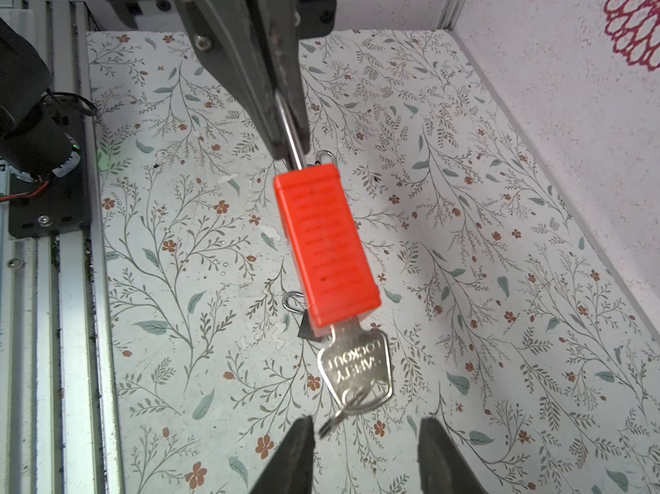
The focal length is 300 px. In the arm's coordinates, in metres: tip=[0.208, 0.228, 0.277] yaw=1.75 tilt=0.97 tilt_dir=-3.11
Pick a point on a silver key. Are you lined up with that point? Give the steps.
Silver key: at (353, 362)
Going straight down, the gripper lands at: (313, 433)
Gap right in the image ≈ -0.006 m, after correcting for the viewing angle (in raw pixels, the point is right of the landing spot)
Gap up in the image ≈ 0.017 m
Image right, in the arm's axes = (cos(yaw), sin(yaw)) = (cos(1.75), sin(1.75)) = (-0.178, 0.984)
Image up, in the arm's axes = (-sin(yaw), cos(yaw)) = (-0.984, -0.178)
Move = gap right × image right + gap up × image up = -0.006 × (-0.178, 0.984) + 0.017 × (-0.984, -0.178) = (-0.016, -0.009) m
Goal = tip + move = (0.208, 0.228) + (-0.016, -0.009) = (0.192, 0.219) m
Length of the move = √((-0.016)² + (-0.009)²) = 0.018 m
Lined up (within 0.02 m)? 0.018 < 0.02, so yes
